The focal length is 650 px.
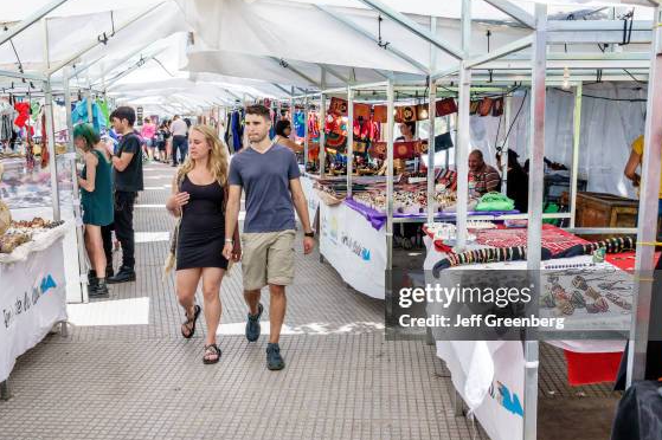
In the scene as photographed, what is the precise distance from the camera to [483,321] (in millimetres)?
3072

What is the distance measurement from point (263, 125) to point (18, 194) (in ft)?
15.0

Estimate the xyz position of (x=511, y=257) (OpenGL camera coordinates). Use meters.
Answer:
(1.05, -0.22, -3.80)

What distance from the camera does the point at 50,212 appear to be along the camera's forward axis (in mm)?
6390

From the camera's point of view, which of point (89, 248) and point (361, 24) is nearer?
point (361, 24)

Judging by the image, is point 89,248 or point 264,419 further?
point 89,248

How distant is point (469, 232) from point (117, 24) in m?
4.19

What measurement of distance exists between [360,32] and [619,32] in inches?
117

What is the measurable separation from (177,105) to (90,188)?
29925mm

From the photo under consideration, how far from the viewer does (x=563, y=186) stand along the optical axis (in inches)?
382

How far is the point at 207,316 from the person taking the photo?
15.4 feet

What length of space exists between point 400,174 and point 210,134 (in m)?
5.59

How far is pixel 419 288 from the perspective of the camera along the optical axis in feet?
16.6

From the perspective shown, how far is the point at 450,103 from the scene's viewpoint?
26.0ft

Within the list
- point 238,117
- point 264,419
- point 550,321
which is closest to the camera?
point 550,321

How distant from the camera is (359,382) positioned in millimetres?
4402

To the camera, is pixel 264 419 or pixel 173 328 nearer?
pixel 264 419

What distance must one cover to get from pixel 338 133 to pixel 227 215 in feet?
17.5

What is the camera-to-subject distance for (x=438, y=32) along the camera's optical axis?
573 centimetres

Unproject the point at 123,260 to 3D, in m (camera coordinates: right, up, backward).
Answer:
(-2.31, -0.45, -7.16)

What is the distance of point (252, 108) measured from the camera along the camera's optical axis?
4364mm

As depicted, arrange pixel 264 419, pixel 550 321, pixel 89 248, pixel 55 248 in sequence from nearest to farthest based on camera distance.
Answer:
pixel 550 321, pixel 264 419, pixel 55 248, pixel 89 248

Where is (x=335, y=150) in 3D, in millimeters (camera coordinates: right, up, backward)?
(70, 1041, -9729)
